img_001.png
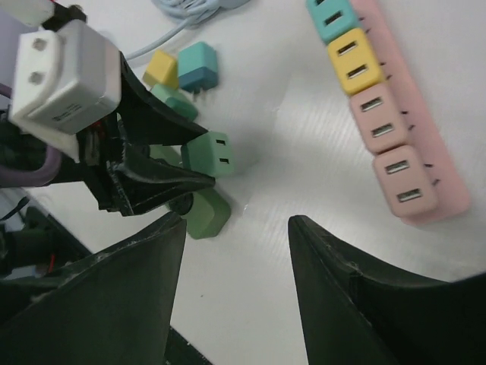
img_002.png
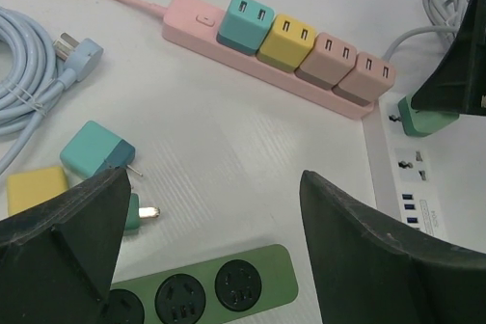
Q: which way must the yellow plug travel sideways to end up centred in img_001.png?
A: left
